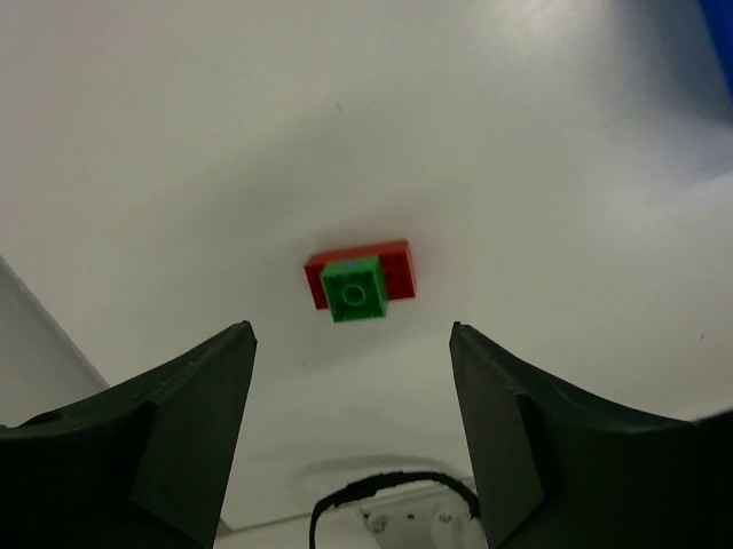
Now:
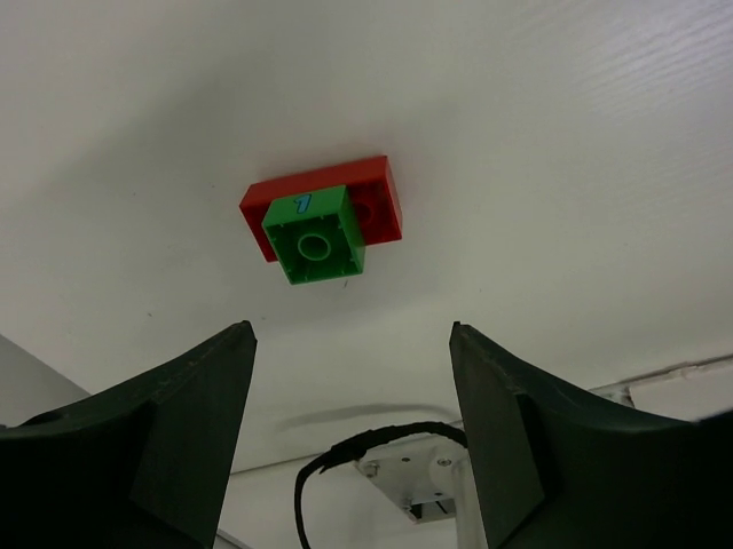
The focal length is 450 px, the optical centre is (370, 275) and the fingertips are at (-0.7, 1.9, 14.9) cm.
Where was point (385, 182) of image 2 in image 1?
[405, 257]
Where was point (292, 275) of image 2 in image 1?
[335, 316]
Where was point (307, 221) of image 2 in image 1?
[351, 275]
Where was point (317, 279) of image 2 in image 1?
[353, 320]
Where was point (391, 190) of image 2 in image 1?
[409, 263]
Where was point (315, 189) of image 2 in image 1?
[356, 257]
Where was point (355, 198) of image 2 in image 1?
[384, 266]
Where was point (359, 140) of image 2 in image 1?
[388, 225]
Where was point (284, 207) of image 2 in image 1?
[335, 266]
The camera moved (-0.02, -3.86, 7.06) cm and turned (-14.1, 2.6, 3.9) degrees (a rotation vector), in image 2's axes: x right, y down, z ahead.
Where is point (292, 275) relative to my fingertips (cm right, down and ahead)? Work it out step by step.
Same point in image 1: (335, 316)
Lens distortion: small
Corrected for the turn = (335, 316) rotated by (14.1, -2.6, -3.9) degrees = (313, 208)
Parallax in y = 208 - 275 = -67 px
Pixels from centre = 208 - 275 = -67 px
Depth = (focal length * move down - pixels from centre * move ahead) / parallax = (450 * (-3.86) - (-67) * 7.06) / (-67) = (-1737 - (-473.02)) / (-67) = -1263.98 / (-67) = 18.9 cm
Right of the camera = (x - centre x) * depth / focal length = (292 - 370) * 18.9 / 450 = -3.3 cm
Down from the camera = (y - centre y) * depth / focal length = (275 - 275) * 18.9 / 450 = 0.0 cm
From the fingertips = (right, down, depth) - fingertips = (-3.3, 0.0, 18.9) - (-0.7, 1.9, 14.9) = (-2.6, -1.9, 4.0) cm
Is that point where the fingertips would close? no
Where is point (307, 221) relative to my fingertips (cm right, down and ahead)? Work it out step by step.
Same point in image 1: (351, 275)
Lens distortion: small
Corrected for the turn = (351, 275) rotated by (14.1, -2.6, -3.9) degrees = (326, 164)
Parallax in y = 164 - 221 = -57 px
Pixels from centre = 164 - 275 = -111 px
Depth = (focal length * move down - pixels from centre * move ahead) / parallax = (450 * (-3.86) - (-111) * 7.06) / (-57) = (-1737 - (-783.66)) / (-57) = -953.34 / (-57) = 16.7 cm
Right of the camera = (x - centre x) * depth / focal length = (307 - 370) * 16.7 / 450 = -2.3 cm
Down from the camera = (y - centre y) * depth / focal length = (221 - 275) * 16.7 / 450 = -2.0 cm
From the fingertips = (right, down, depth) - fingertips = (-2.3, -2.0, 16.7) - (-0.7, 1.9, 14.9) = (-1.6, -3.9, 1.8) cm
Is that point where the fingertips would close? no
